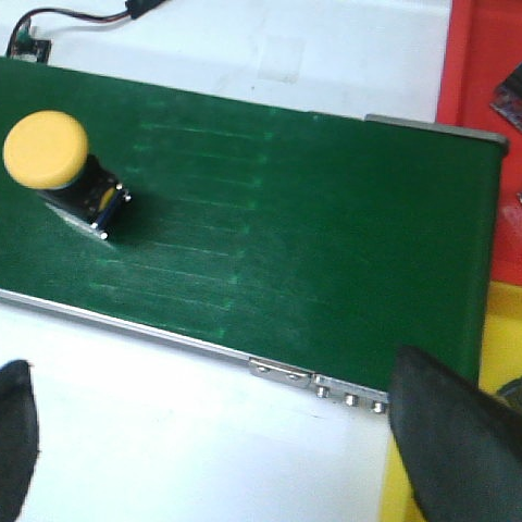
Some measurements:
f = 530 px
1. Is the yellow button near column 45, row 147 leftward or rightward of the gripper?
Left.
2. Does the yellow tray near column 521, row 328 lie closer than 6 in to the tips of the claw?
No.
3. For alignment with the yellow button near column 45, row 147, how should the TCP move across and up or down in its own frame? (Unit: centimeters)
Left by 7.7 cm, then up by 2.9 cm.
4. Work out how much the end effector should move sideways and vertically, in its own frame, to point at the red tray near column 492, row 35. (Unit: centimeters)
Right by 20.6 cm, then up by 7.8 cm.
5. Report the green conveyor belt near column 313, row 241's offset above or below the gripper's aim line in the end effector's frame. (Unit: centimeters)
Down by 2.8 cm.
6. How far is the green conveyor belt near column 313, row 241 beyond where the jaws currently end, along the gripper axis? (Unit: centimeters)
17.7 cm.
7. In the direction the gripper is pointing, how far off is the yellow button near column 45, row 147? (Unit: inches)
5.6 in.
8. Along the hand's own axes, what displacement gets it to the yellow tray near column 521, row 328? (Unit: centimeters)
Right by 18.8 cm, then down by 9.2 cm, then forward by 19.7 cm.
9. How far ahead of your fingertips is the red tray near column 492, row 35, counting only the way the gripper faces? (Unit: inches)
13.2 in.
